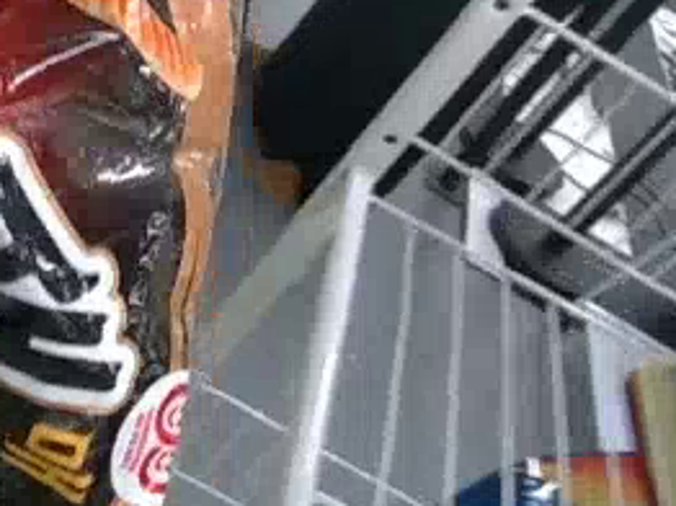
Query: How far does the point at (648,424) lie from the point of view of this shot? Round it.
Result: about 18 inches
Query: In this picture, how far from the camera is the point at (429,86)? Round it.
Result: about 17 inches
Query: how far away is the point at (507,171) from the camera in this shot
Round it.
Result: about 105 inches
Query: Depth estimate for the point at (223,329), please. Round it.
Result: about 21 inches
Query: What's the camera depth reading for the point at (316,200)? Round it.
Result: about 18 inches
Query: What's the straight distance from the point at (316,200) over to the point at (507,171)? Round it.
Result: about 88 inches
